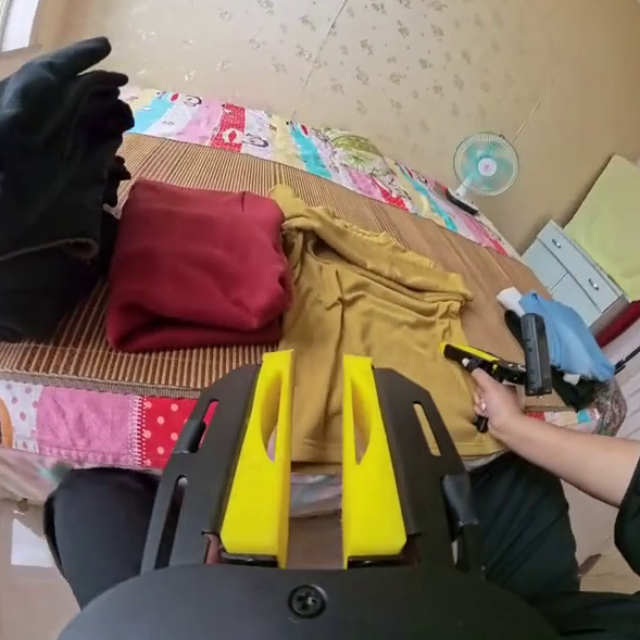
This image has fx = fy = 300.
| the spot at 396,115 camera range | 186 cm |
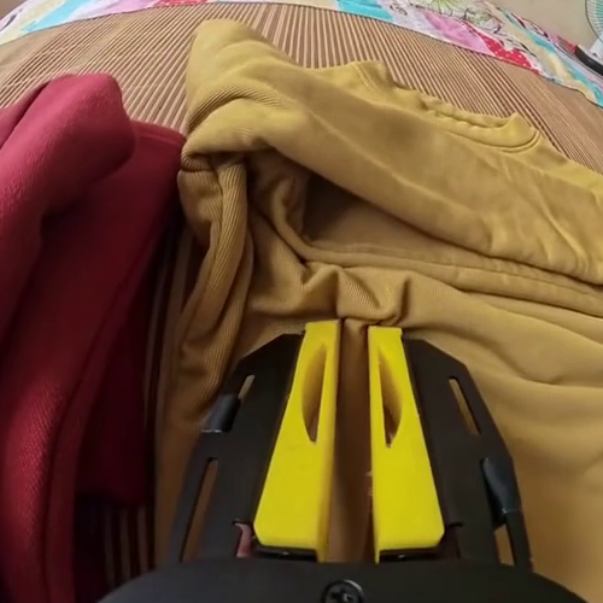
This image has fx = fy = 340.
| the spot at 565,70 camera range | 72 cm |
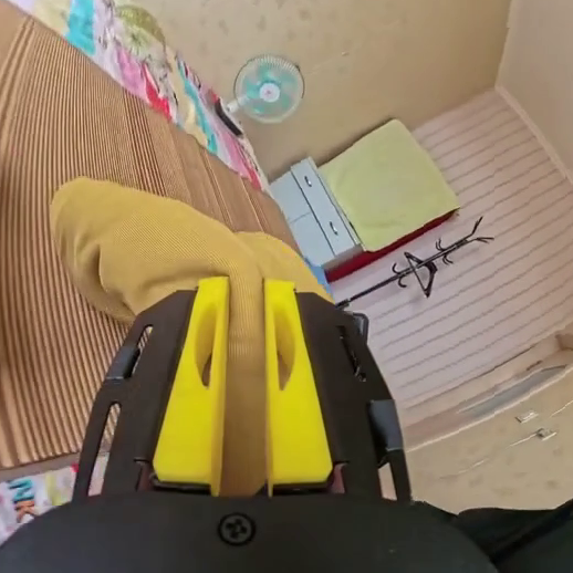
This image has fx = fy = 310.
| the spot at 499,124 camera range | 286 cm |
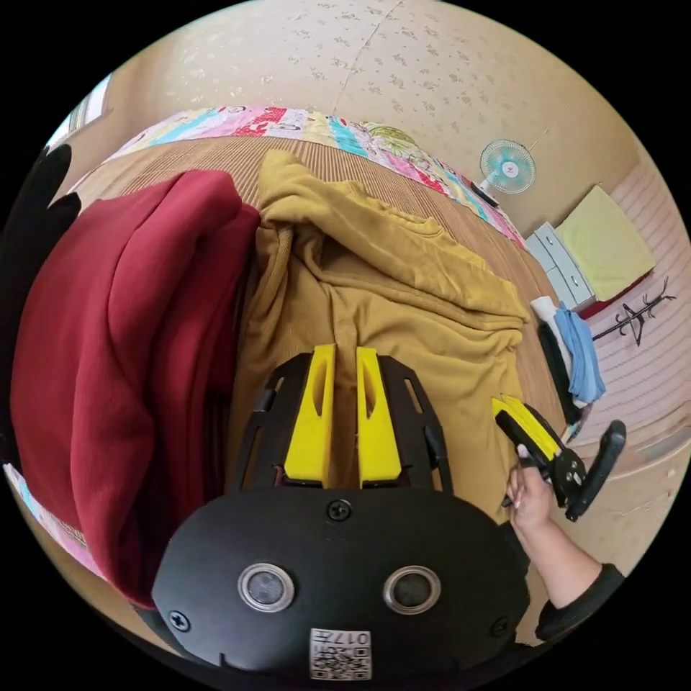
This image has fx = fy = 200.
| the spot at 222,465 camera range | 14 cm |
